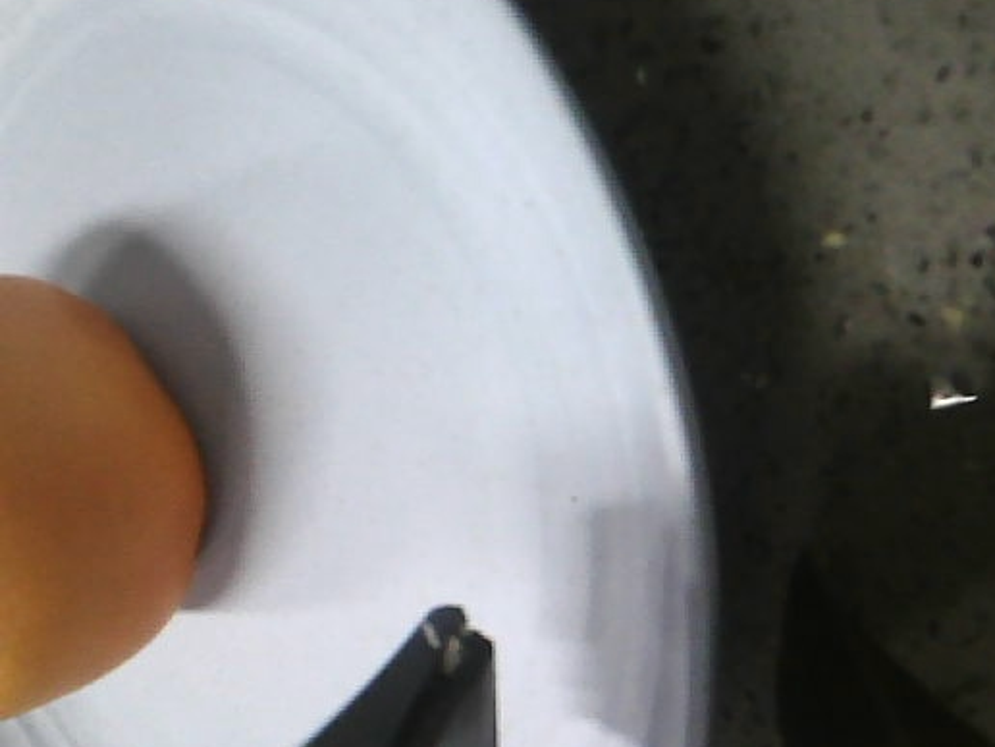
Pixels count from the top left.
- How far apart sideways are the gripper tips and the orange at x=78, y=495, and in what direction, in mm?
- left by 84 millimetres
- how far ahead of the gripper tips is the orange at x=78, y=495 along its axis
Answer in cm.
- 3 centimetres
